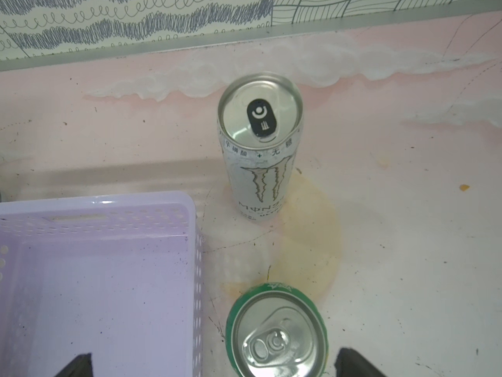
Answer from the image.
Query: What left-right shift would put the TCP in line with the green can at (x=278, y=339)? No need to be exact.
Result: Best guess: 0.04 m to the right.
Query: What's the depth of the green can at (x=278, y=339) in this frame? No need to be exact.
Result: The camera is 0.16 m from the green can at (x=278, y=339).
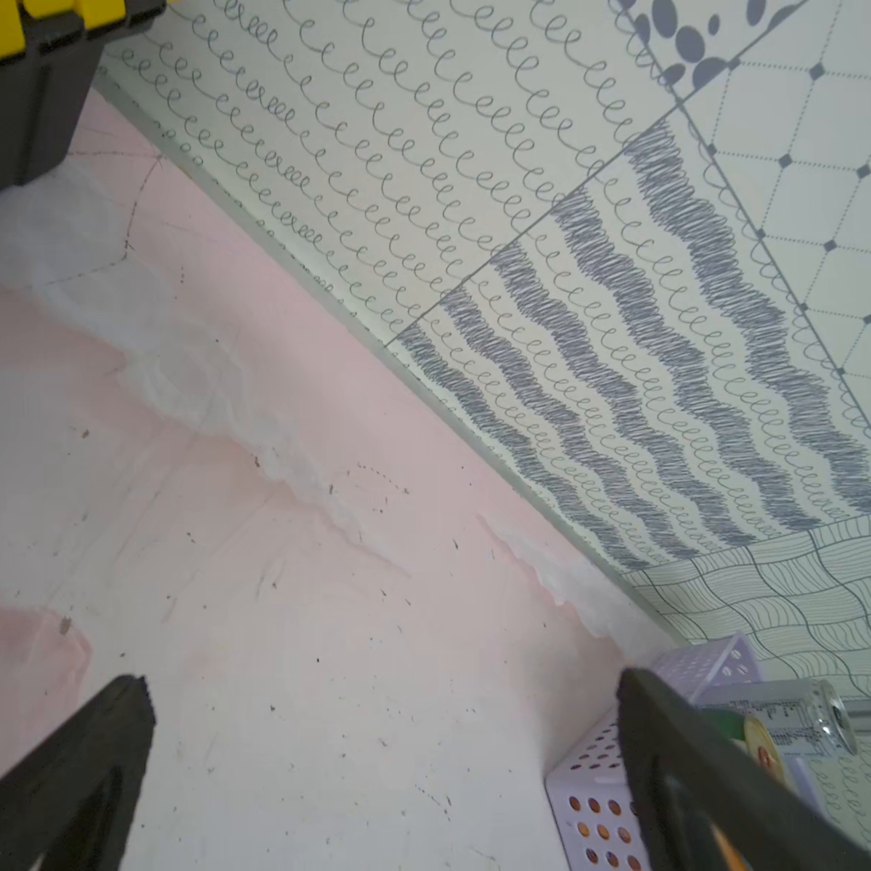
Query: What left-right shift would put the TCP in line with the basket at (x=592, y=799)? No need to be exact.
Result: Best guess: 0.14 m to the right.
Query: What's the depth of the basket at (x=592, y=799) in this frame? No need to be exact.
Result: The camera is 0.34 m from the basket at (x=592, y=799).
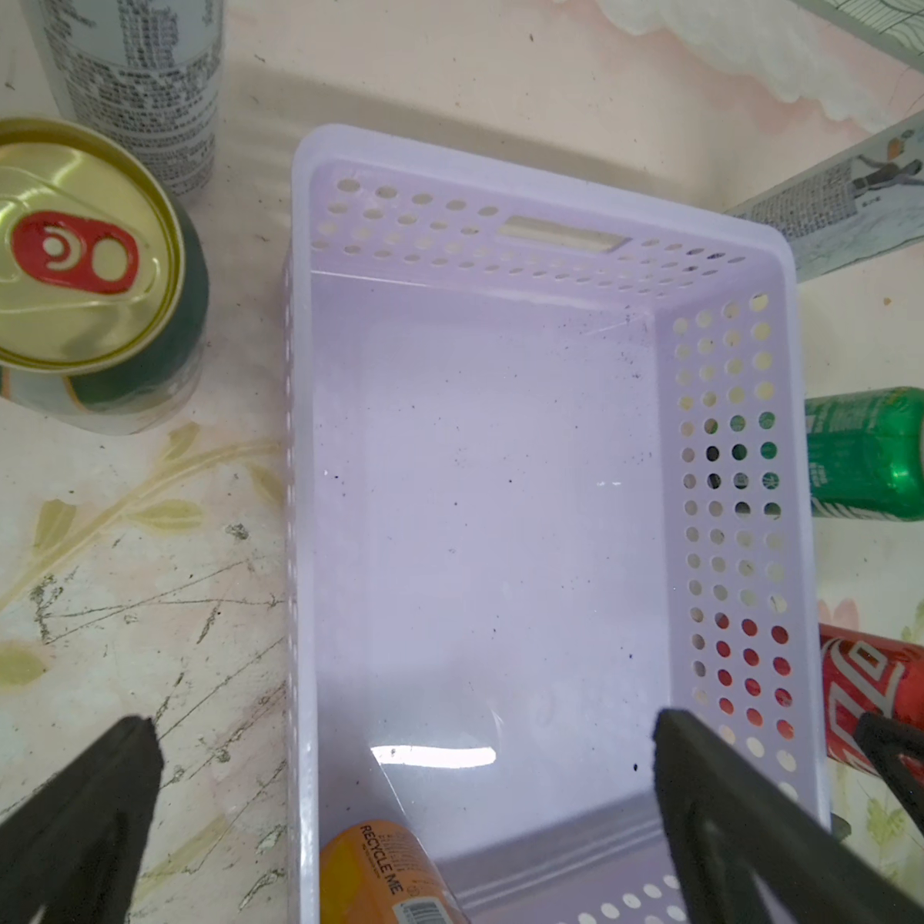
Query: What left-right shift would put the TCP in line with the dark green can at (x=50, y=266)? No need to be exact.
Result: Best guess: 0.08 m to the left.
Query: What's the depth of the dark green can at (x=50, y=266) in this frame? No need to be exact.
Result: The camera is 0.12 m from the dark green can at (x=50, y=266).
